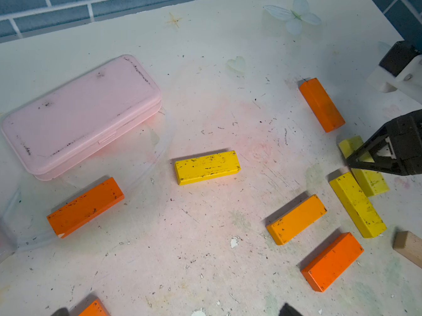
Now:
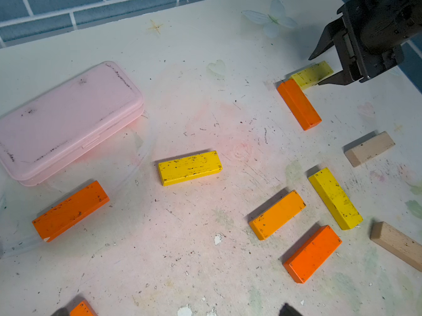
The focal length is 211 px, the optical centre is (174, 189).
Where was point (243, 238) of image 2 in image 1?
[260, 242]
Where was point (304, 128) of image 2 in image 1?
[326, 130]
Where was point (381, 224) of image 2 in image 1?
[406, 233]
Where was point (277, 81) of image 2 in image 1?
[299, 80]
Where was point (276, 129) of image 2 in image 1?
[297, 130]
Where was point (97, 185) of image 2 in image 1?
[113, 182]
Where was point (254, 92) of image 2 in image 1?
[274, 91]
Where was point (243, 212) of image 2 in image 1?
[261, 215]
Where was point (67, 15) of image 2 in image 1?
[85, 7]
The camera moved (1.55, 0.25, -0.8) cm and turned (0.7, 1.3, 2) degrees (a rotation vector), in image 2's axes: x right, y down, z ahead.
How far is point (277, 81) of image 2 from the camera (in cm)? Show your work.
In image 1: (299, 80)
Lens distortion: small, but non-square pixels can throw off triangulation
Depth by eye ≈ 38.4 cm
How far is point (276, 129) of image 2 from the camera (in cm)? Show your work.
In image 1: (297, 130)
Lens distortion: small
Without the rotation = (297, 130) rotated by (-0.7, -1.3, -2) degrees = (288, 129)
Parallax in x = 288 - 276 = 12 px
Pixels from centre = 288 - 174 = 114 px
Depth = (focal length × move right - pixels from centre × move ahead) / parallax = (211 × 1.55 - 114 × (-0.8)) / 12 = (327.05 - (-91.2)) / 12 = 418.25 / 12 = 34.9 cm
